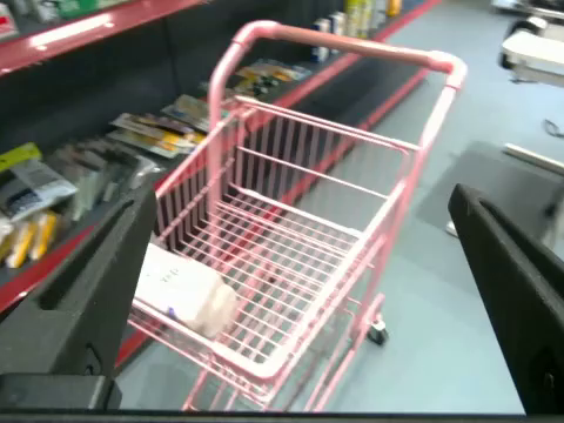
Input: How far does the camera sit from the point at (180, 310)? In cm, please.
Output: About 47.8 cm.
Input: Roughly how much farther back than the white pack at pixel (186, 294) is the point at (376, 156)? In cm, please.
Output: Looks like 129.7 cm.
Input: If I'm looking through this camera, how far away is the point at (38, 106)? In cm, please.
Output: It's roughly 94.4 cm from the lens.
